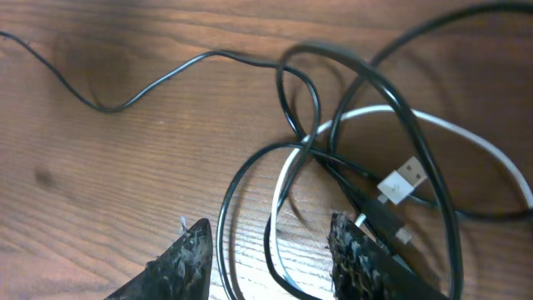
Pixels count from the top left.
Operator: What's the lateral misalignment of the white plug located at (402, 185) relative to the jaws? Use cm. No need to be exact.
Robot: 8 right
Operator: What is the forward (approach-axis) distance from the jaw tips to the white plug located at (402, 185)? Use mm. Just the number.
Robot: 56
